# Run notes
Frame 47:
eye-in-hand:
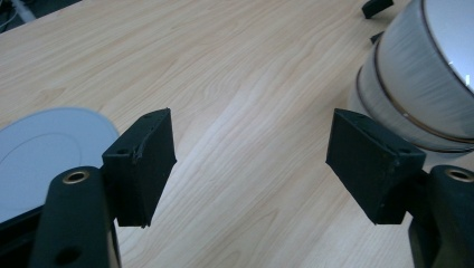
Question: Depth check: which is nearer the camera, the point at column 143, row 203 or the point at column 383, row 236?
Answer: The point at column 143, row 203

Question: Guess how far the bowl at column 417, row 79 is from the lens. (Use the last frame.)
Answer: Roughly 15.7 centimeters

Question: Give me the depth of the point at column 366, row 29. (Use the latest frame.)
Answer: Roughly 37.5 centimeters

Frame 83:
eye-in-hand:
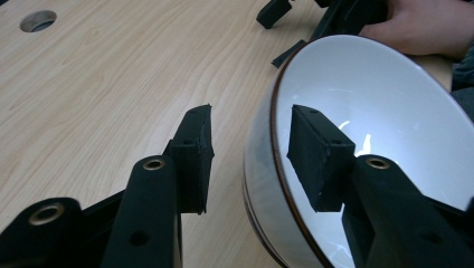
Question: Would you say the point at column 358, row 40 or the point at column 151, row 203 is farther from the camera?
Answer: The point at column 358, row 40

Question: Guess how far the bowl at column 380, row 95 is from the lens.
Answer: Roughly 17.4 centimeters

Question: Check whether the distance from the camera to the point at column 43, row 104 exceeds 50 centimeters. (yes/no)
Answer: No

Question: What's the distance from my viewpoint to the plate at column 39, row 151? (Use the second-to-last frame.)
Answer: Roughly 25.4 centimeters

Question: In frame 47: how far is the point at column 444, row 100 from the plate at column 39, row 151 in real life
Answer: Roughly 35.5 centimeters

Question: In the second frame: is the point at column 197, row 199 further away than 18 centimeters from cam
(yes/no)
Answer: No

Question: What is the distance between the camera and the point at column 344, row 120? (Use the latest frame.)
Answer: Roughly 18.0 centimeters

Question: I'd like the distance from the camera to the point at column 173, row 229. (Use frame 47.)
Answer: Roughly 21.4 centimeters

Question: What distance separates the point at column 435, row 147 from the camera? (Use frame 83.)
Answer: Roughly 16.1 centimeters

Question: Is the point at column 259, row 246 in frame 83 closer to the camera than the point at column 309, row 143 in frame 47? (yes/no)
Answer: Yes

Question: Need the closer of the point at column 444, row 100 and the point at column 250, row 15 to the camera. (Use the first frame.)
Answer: The point at column 444, row 100

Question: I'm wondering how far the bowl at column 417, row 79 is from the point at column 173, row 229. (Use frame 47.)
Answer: Roughly 21.9 centimeters

